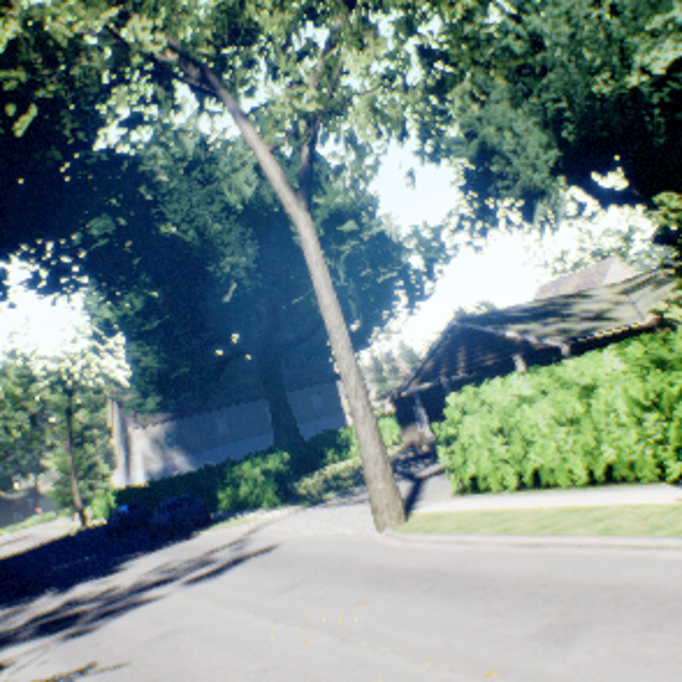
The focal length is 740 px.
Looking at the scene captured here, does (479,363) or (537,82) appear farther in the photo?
(537,82)

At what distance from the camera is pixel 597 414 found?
55.8ft

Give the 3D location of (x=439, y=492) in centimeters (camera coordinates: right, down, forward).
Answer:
(313, 475, 2424)

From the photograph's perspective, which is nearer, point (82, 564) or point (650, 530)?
point (650, 530)

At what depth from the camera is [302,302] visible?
2364 inches

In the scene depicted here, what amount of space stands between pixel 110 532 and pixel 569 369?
31938 millimetres

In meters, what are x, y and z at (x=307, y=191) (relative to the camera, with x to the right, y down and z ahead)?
(-0.98, -4.37, 21.03)

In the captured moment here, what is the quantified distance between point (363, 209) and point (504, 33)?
19114mm

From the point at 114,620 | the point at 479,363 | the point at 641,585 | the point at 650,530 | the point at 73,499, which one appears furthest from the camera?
the point at 73,499

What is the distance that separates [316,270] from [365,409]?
4.06 metres

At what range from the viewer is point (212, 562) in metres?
22.6

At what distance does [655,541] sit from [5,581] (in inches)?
1267

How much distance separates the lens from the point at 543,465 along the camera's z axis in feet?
60.8

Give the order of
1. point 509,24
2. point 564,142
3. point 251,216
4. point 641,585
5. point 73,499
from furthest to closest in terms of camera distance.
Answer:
point 73,499
point 251,216
point 564,142
point 509,24
point 641,585

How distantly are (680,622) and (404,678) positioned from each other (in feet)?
10.4

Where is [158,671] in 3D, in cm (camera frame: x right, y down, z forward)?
(-295, 527, 1232)

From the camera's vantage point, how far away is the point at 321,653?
10.9 metres

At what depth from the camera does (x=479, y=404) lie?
2210cm

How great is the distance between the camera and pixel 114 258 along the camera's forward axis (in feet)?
137

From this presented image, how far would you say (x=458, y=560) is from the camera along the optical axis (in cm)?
1434

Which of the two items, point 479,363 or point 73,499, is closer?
point 479,363

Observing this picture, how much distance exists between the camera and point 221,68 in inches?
957

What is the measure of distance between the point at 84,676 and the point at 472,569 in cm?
704
